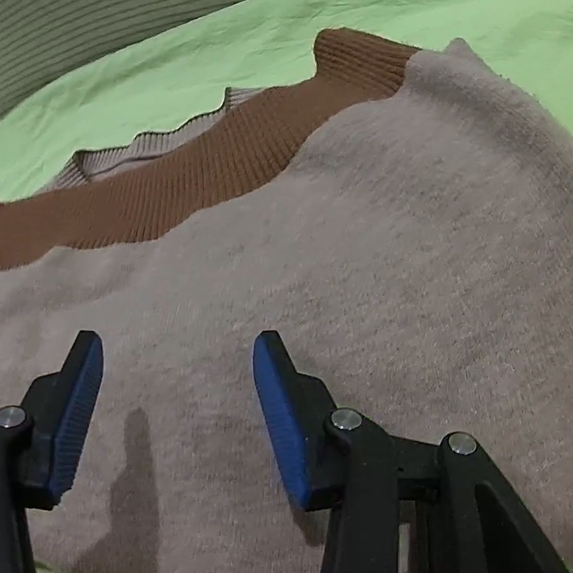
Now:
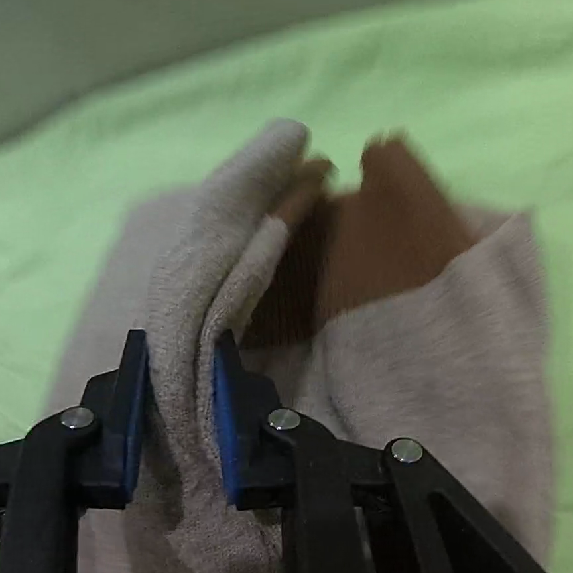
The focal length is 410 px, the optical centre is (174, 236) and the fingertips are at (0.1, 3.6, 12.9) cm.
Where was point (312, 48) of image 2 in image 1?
[269, 5]
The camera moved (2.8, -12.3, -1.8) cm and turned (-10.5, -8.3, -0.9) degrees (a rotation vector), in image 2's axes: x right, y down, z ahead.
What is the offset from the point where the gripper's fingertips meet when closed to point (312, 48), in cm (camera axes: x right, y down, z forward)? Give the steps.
In image 1: (269, 5)
Lens distortion: too large to triangulate
Depth by eye ≈ 28.6 cm
Right of the camera ≈ 10.9 cm
Down from the camera ≈ -14.9 cm
Offset = (right, down, depth) - fingertips = (10.9, -14.9, 28.6) - (0.1, 3.6, 12.9) = (10.8, -18.5, 15.7) cm
Is that point where the fingertips would close? no
